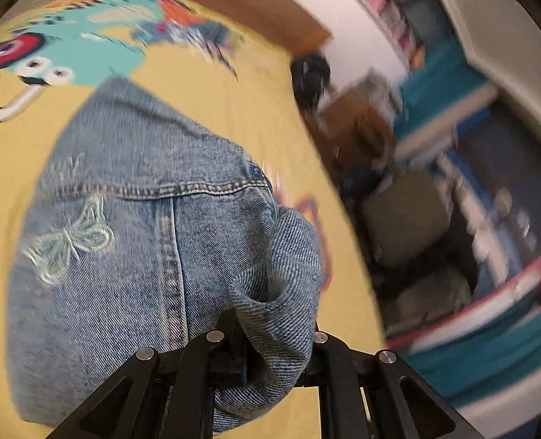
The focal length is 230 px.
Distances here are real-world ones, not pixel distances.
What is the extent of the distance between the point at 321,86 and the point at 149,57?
1.273 metres

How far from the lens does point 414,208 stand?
936 millimetres

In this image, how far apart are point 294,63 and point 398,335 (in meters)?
1.994

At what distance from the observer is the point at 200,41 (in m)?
0.738

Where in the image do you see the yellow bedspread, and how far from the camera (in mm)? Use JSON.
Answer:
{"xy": [226, 105], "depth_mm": 535}

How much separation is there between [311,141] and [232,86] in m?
0.374

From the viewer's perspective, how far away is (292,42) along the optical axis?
49.70 inches

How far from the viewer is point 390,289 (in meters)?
1.023

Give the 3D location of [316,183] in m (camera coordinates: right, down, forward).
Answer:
(0.131, -0.104, 0.650)

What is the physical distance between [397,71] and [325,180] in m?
1.732

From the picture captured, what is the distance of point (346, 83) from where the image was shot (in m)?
1.635

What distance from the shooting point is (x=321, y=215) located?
553 millimetres

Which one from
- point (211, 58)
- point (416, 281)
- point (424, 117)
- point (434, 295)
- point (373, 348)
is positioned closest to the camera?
point (373, 348)

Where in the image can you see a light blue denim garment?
(145, 250)

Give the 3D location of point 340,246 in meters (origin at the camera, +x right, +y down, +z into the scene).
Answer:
(0.167, 0.064, 0.534)

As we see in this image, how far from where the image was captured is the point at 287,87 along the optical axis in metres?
1.123

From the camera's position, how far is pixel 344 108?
1657 mm

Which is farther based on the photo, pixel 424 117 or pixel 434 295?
pixel 424 117

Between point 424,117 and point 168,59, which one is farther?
point 424,117
